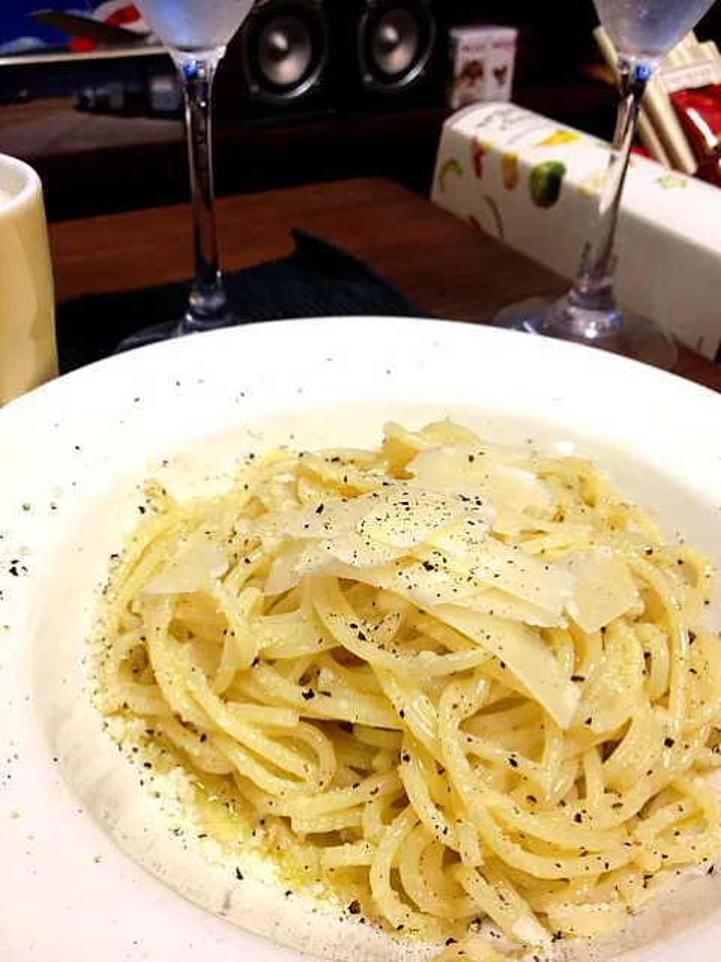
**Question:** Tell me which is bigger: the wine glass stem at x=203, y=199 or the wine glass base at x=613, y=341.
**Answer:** The wine glass stem.

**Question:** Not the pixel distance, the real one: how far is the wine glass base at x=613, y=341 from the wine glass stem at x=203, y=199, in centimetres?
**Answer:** Approx. 16.6 centimeters.

